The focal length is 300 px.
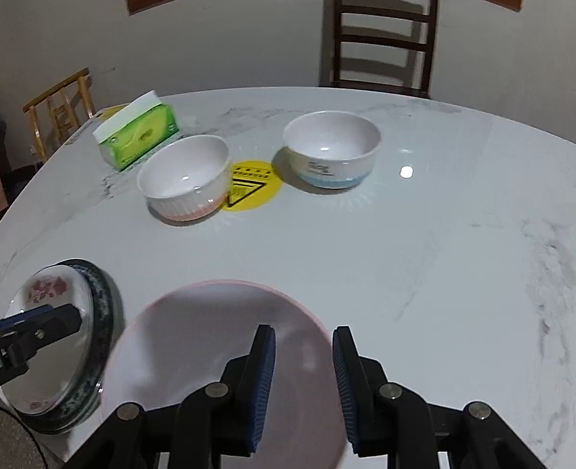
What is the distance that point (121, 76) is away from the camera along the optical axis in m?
1.11

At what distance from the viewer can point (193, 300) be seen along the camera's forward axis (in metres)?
0.18

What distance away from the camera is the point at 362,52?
94.6 centimetres

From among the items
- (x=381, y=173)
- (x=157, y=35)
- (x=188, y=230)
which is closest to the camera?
(x=188, y=230)

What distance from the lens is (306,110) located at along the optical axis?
49.1 centimetres

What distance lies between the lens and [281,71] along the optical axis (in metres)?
1.06

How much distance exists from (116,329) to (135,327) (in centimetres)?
9.7

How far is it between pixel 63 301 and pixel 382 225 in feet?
1.22

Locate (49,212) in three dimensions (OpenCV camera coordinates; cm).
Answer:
(-43.1, -4.8, 40.6)

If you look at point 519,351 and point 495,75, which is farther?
point 495,75

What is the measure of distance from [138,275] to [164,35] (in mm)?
1165

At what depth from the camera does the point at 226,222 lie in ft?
1.09

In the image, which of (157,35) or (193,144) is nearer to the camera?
(193,144)

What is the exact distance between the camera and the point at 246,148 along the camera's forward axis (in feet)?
1.40

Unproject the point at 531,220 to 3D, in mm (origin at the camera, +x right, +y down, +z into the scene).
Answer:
(319, -26, 293)

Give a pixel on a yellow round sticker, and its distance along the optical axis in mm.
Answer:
(252, 186), 368 mm

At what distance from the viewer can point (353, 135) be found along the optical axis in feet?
1.18
